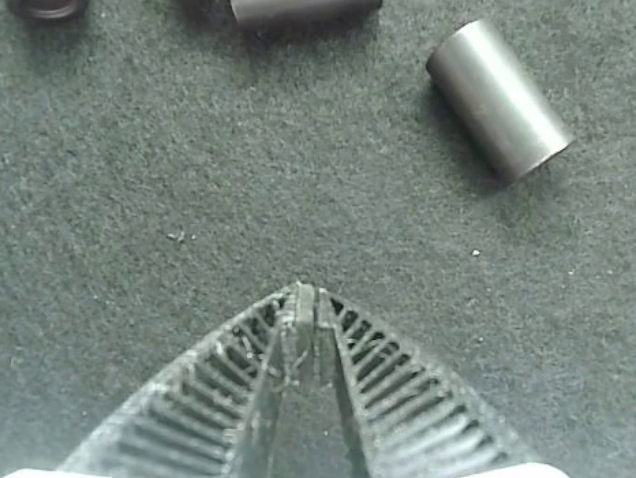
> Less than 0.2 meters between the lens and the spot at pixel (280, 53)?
yes
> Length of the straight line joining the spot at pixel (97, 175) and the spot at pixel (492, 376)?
0.106 meters
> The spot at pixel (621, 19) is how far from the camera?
0.149 meters
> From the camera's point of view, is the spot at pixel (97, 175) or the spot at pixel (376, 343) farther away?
the spot at pixel (97, 175)
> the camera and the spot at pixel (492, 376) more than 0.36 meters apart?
no
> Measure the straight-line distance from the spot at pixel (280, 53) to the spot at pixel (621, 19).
0.085 meters
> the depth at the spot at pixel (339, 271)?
0.148 meters
